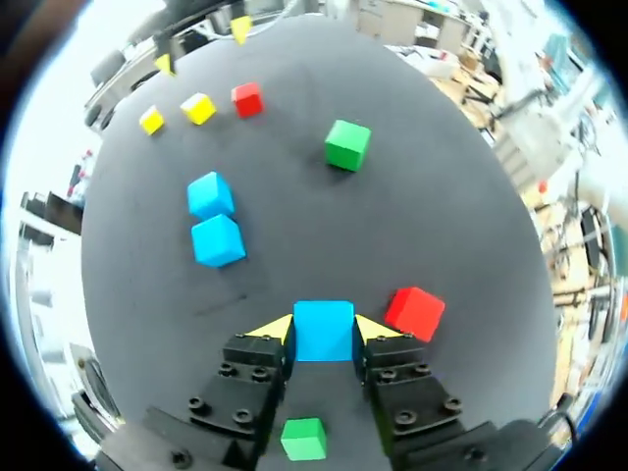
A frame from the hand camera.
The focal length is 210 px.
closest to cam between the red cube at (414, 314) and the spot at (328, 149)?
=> the red cube at (414, 314)
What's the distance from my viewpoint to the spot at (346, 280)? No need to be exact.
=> ~16 centimeters
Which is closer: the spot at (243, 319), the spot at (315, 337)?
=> the spot at (315, 337)
